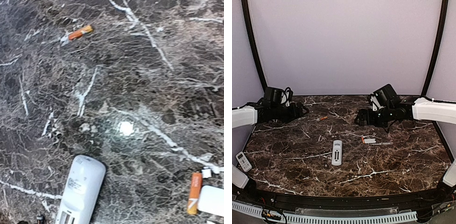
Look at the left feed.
Which is nearer to us in this shot, the spot at pixel column 112, row 106 or the small orange cylindrical battery located at column 80, row 32?
=> the spot at pixel column 112, row 106
What's the depth of the spot at pixel column 87, row 161 in this frame? (in mm)
=> 257 mm
Could you estimate how far the spot at pixel column 213, row 215 is from the camera? (in mm)
=> 189 mm
Measure how far the small orange cylindrical battery located at column 80, row 32 and the open-backed white plastic remote located at column 78, row 207 are from each other. (in mm)
=> 249 mm
